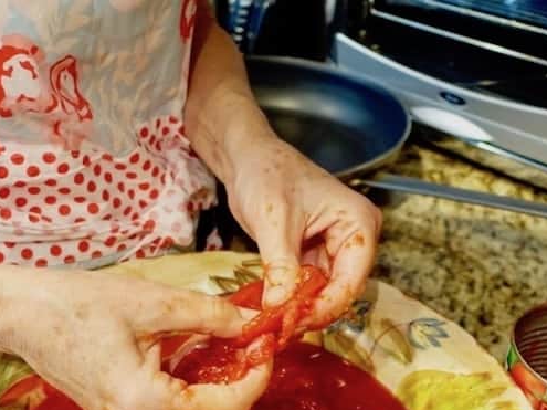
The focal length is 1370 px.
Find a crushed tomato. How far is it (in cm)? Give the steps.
Position in the image: (252, 334)
Edges: (181, 378), (327, 281)
Size in the image = √((327 - 181)² + (378 - 281)²) = 175 px
True size ≈ 9.8 cm
Depth = focal length × true size / size in the image = 1370 × 9.8 / 175 = 76.7 cm
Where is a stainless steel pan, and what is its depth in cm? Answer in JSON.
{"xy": [363, 133], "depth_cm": 106.1}
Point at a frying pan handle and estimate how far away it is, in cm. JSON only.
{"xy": [486, 199], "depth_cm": 96.5}
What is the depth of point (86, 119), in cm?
83.4
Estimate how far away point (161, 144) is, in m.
0.91
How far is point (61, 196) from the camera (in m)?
0.85
